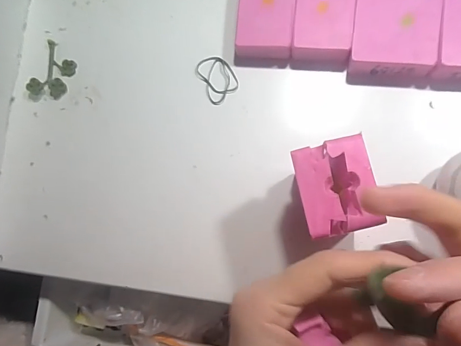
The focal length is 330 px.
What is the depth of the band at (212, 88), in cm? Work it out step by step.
Edges: (201, 59), (223, 101)
Actual size ≈ 3.8 cm
Size in pixels = √((223 − 201)² + (101 − 59)²) = 47 px
Distance from the camera = focal length × actual size ÷ size in pixels = 330 × 3.8 ÷ 47 = 26.7 cm
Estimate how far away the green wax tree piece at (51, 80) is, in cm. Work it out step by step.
Edges: (57, 43), (30, 99)
Actual size ≈ 5.4 cm
Size in pixels = √((57 − 30)² + (99 − 43)²) = 62 px
Distance from the camera = focal length × actual size ÷ size in pixels = 330 × 5.4 ÷ 62 = 28.7 cm
